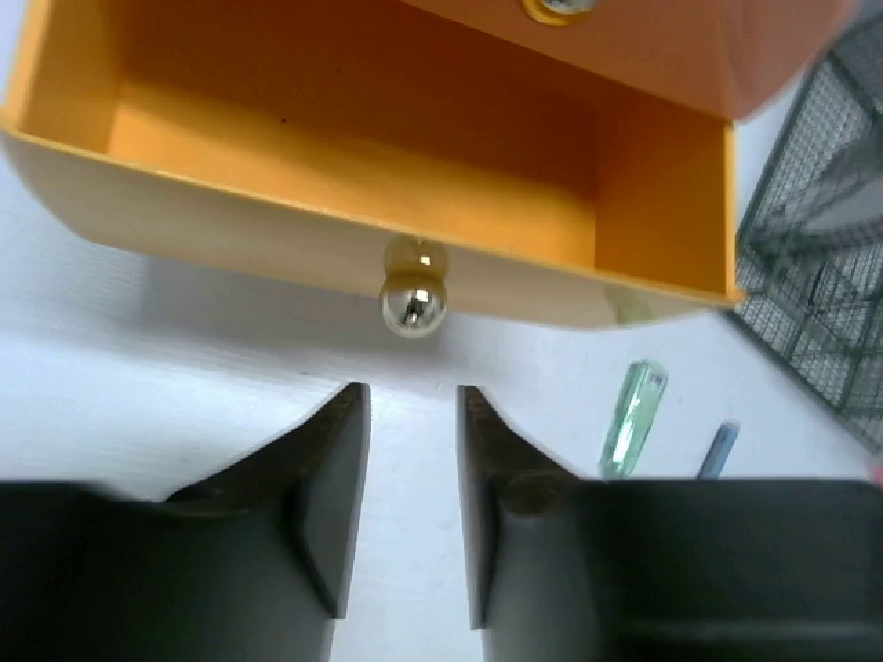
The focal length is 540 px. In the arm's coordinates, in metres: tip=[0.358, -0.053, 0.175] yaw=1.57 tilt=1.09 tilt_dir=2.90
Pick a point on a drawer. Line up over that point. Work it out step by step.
Drawer: pixel (271, 138)
Spot straight below the gripper: (298, 406)
Gap right in the image ≈ -0.034 m
Gap up in the image ≈ 0.098 m
Image right, in the arm's axes = (cos(yaw), sin(yaw)) = (cos(1.57), sin(1.57)) = (0.001, 1.000)
Image up, in the arm's axes = (-sin(yaw), cos(yaw)) = (-1.000, 0.001)
Move = gap right × image right + gap up × image up = -0.034 × (0.001, 1.000) + 0.098 × (-1.000, 0.001) = (-0.098, -0.034) m
New position = tip + move = (0.358, -0.053) + (-0.098, -0.034) = (0.260, -0.087) m
Length of the move = √((-0.098)² + (-0.034)²) = 0.104 m
Lined up before moving (within 0.02 m)? 0.104 ≥ 0.02, so no
